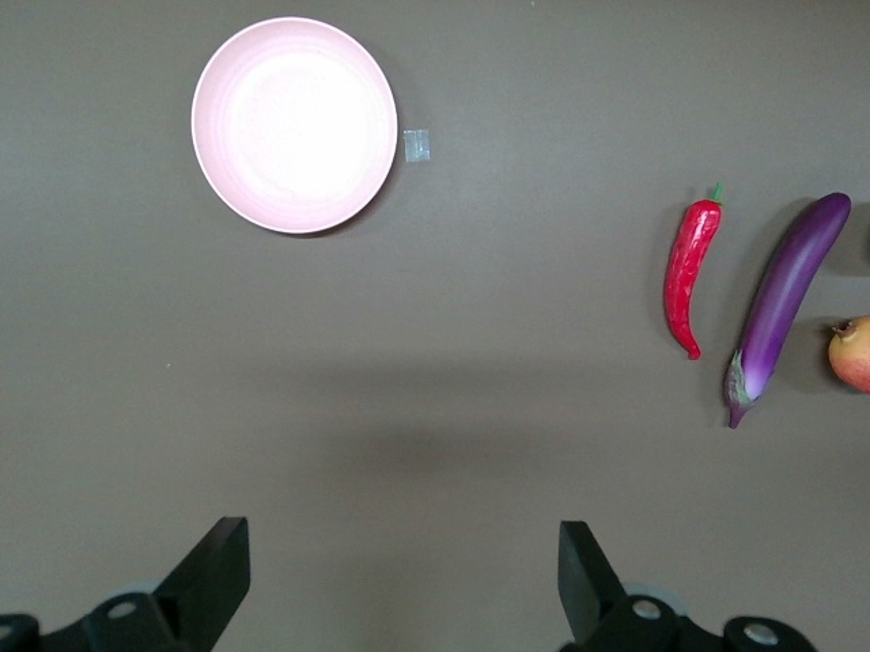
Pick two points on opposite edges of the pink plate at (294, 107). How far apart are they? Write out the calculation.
Actual size: about 19.2 cm
Opposite edges: (192, 125), (396, 125)
Size in pixels = 396 - 192 = 204 px
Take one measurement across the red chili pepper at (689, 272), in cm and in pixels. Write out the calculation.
Actual size: about 14.1 cm
Opposite edges: (679, 342), (700, 200)
Size in pixels = sqrt((700 - 679)^2 + (342 - 200)^2) = 144 px
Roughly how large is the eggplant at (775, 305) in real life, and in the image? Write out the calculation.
Actual size: about 22.4 cm
Opposite edges: (728, 405), (830, 194)
Size in pixels = sqrt((830 - 728)^2 + (405 - 194)^2) = 234 px
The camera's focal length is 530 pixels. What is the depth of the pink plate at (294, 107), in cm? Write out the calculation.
Depth = focal length * actual size / size in pixels = 530 * 19.2 / 204 = 49.9 cm
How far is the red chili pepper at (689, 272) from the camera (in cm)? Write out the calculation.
Depth = focal length * actual size / size in pixels = 530 * 14.1 / 144 = 51.9 cm
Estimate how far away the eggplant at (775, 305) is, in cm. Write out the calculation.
Depth = focal length * actual size / size in pixels = 530 * 22.4 / 234 = 50.7 cm
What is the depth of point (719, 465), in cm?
56.2
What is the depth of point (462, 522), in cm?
57.3
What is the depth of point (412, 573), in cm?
58.3
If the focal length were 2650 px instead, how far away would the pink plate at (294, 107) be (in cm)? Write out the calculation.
Depth = focal length * actual size / size in pixels = 2650 * 19.2 / 204 = 249.4 cm
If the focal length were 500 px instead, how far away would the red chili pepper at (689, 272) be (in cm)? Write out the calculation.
Depth = focal length * actual size / size in pixels = 500 * 14.1 / 144 = 49.0 cm
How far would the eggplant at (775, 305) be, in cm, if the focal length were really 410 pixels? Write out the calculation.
Depth = focal length * actual size / size in pixels = 410 * 22.4 / 234 = 39.2 cm
